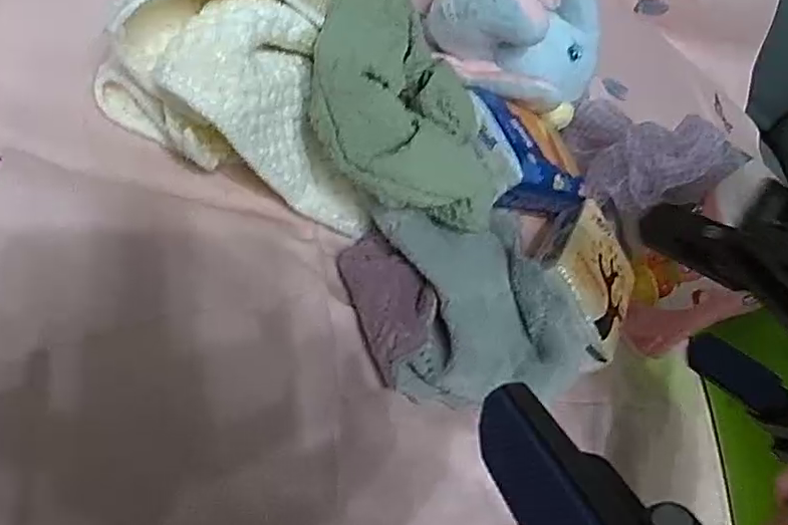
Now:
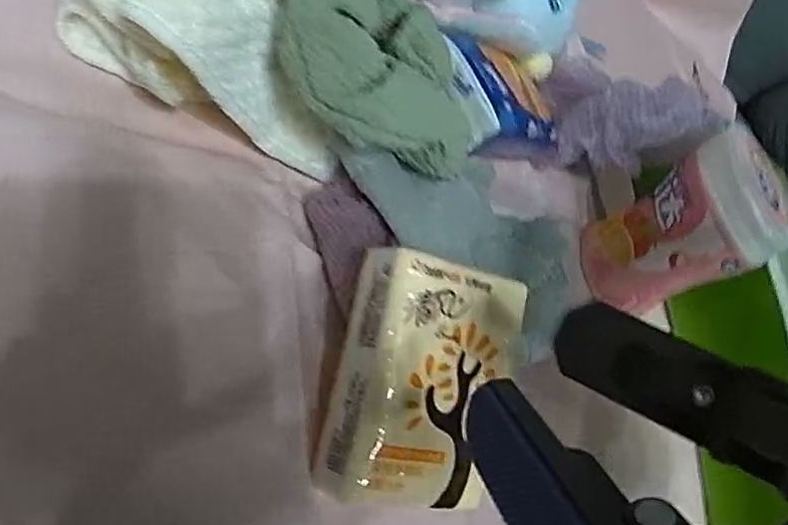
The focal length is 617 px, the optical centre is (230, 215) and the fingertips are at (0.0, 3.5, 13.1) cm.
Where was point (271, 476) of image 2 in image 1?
[304, 515]
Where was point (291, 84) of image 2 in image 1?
[323, 147]
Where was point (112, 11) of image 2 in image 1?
[150, 80]
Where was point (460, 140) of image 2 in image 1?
[486, 193]
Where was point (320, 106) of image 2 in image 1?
[351, 168]
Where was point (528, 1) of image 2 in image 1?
[548, 52]
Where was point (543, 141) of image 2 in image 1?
[570, 194]
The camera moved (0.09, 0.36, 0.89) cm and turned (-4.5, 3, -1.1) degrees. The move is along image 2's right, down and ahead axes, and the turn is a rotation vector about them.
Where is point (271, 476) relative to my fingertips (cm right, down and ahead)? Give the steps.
In image 1: (304, 515)
Lens distortion: too large to triangulate
Depth ≈ 16.6 cm
Right of the camera ≈ 1.2 cm
Down from the camera ≈ 7.5 cm
From the fingertips = (right, down, depth) − fingertips = (1.2, 7.5, 16.6) − (0.0, 3.5, 13.1) = (1.2, 4.0, 3.5) cm
Would closing now pinch that exact spot? no
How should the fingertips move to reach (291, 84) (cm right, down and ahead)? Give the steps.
In image 1: (323, 147)
Lens distortion: too large to triangulate
Depth ≈ 20.1 cm
Right of the camera = (x − centre x) × depth / focal length = (291 − 230) × 20.1 / 617 = 2.0 cm
Down from the camera = (y − centre y) × depth / focal length = (84 − 215) × 20.1 / 617 = -4.3 cm
From the fingertips = (right, down, depth) − fingertips = (2.0, -4.3, 20.1) − (0.0, 3.5, 13.1) = (2.0, -7.8, 7.0) cm
Would closing now pinch that exact spot? no
